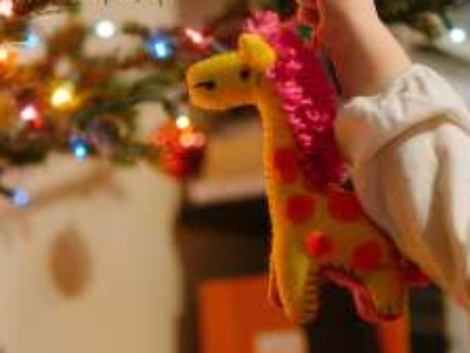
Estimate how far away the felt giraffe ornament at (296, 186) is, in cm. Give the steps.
Endpoints: (250, 18), (389, 321)
True size ≈ 18.7 cm
Size in pixels = √((389 - 250)² + (321 - 18)²) = 333 px
Focal length ≈ 1200 px
Distance = focal length × true size / size in pixels = 1200 × 18.7 / 333 = 67.4 cm
